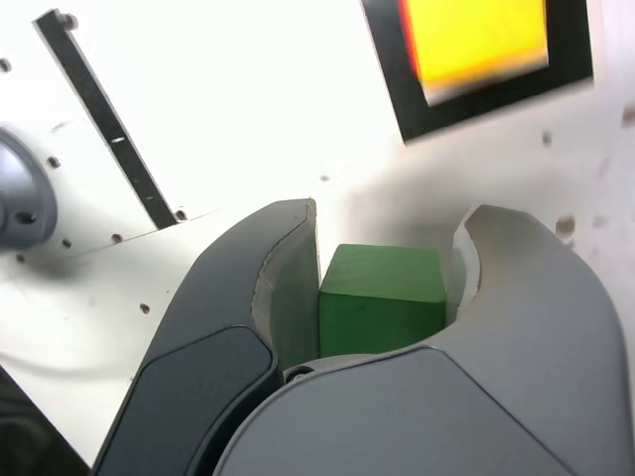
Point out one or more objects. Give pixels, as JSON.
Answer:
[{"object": "green cube", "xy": [382, 297]}]

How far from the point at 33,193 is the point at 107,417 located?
26.9 cm

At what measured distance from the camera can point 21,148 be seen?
0.279m

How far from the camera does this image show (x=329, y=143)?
0.235m

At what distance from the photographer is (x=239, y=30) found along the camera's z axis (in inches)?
8.52

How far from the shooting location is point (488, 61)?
0.131 metres

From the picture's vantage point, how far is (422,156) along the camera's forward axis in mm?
227

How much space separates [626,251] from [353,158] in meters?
0.171

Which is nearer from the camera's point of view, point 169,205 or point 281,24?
point 281,24

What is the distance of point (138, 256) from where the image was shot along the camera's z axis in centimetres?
30.7

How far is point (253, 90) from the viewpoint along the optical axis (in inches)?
9.05

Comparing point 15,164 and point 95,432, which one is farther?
point 95,432

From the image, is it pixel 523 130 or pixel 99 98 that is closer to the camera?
pixel 523 130

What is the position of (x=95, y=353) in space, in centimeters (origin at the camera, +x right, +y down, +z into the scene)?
(-21.3, 11.2, 37.4)

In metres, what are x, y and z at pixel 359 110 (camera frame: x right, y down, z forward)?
(0.026, -0.074, 0.223)

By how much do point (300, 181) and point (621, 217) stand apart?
0.621 ft

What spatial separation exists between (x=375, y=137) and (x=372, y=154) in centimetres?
1.0

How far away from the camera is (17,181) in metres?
0.279
